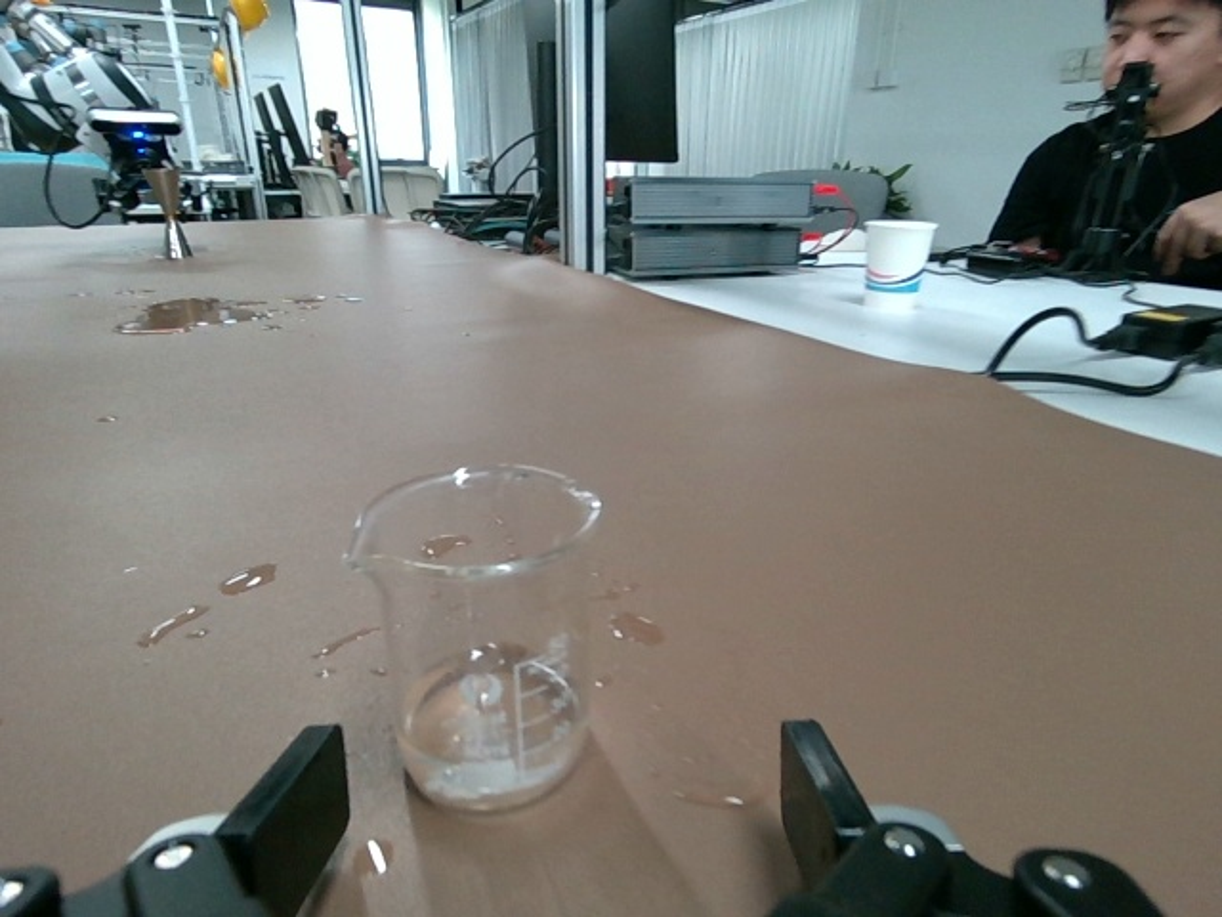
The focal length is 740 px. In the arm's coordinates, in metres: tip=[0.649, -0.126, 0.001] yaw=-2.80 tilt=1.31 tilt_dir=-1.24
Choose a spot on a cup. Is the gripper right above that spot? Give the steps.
Cup: pixel (478, 635)
Going straight down, the gripper lands at: (566, 730)
Offset right in the picture: about -0.019 m
Offset up in the picture: about -0.002 m
Picture right, in the arm's axes = (cos(yaw), sin(yaw)) = (cos(-2.80), sin(-2.80)) = (-0.942, -0.335)
Picture up, in the arm's axes = (-sin(yaw), cos(yaw)) = (0.335, -0.942)
Move = offset right * picture right + offset up * picture up = -0.019 * (-0.942, -0.335) + (-0.002) * (0.335, -0.942) = (0.017, 0.008) m
Goal = tip + move = (0.649, -0.126) + (0.017, 0.008) = (0.666, -0.118) m
Length of the move = sqrt(0.017^2 + 0.008^2) = 0.019 m
Lined up (within 0.02 m)? 0.019 < 0.02, so yes
